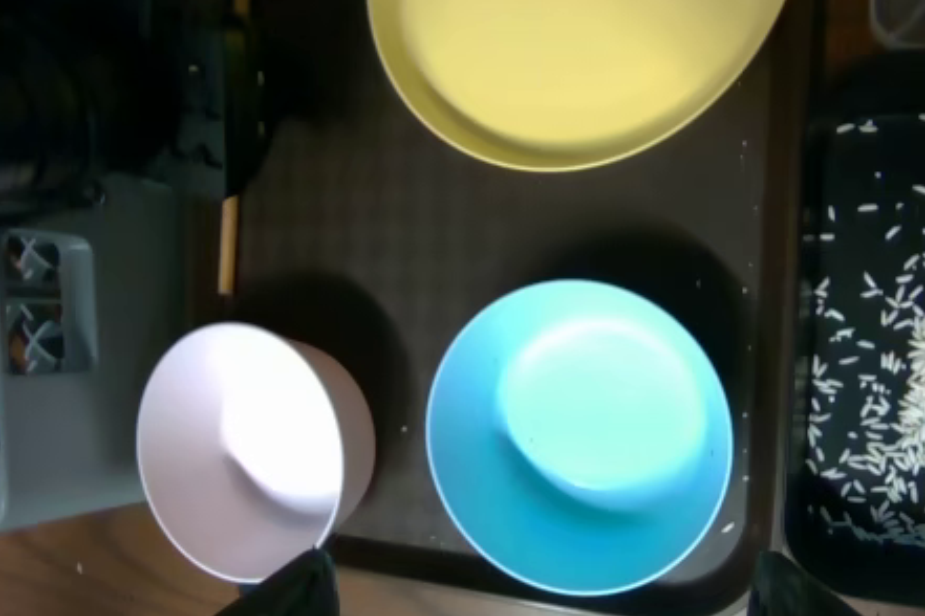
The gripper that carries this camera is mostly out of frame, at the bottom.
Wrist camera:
Q1. How far is the light blue bowl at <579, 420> laterally from where the fingertips are?
A1. right: 1.8 cm

Q2. How far forward until the jaws are level with the black tray at <399, 231>?
[a] 38.6 cm
[b] 25.3 cm
A2. [b]

Q3. Give the lateral move that would center the gripper on the black tray at <399, 231>.
[a] left: 6.7 cm
[b] right: 6.7 cm
A3. [a]

Q4. What's the remaining forward stroke to the light blue bowl?
[a] 19.0 cm
[b] 3.1 cm
[c] 5.7 cm
[d] 10.4 cm
A4. [a]

Q5. How far sideways must you move the gripper to be aligned with the cup at <254, 426>?
[a] left: 15.0 cm
[b] right: 15.0 cm
A5. [a]

